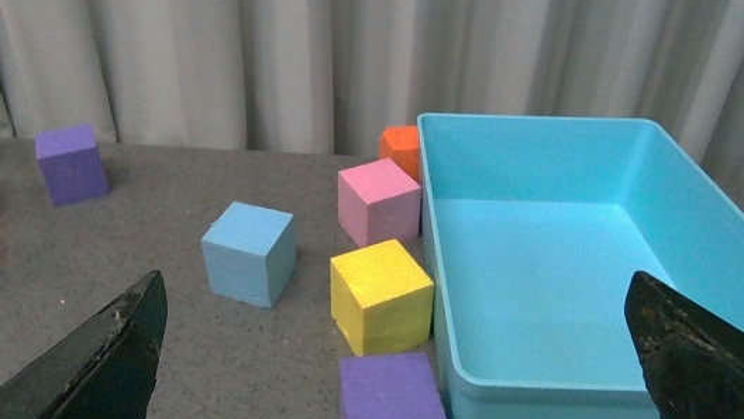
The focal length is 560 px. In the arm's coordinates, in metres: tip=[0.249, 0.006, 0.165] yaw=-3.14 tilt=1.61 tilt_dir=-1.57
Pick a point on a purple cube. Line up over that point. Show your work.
Purple cube: at (393, 418)
Going straight down, the gripper lands: below the picture
Offset right in the picture ≈ 0.019 m
Offset up in the picture ≈ 0.135 m
Picture right, in the arm's axes = (cos(yaw), sin(yaw)) = (cos(-3.14), sin(-3.14)) = (-1.000, -0.002)
Picture up, in the arm's axes = (-sin(yaw), cos(yaw)) = (0.002, -1.000)
Move = offset right × picture right + offset up × picture up = 0.019 × (-1.000, -0.002) + 0.135 × (0.002, -1.000) = (-0.019, -0.135) m
New position = tip + move = (0.249, 0.006) + (-0.019, -0.135) = (0.230, -0.129) m
Length of the move = √((-0.019)² + (-0.135)²) = 0.136 m
Already lined up (within 0.02 m)? 0.136 ≥ 0.02, so no
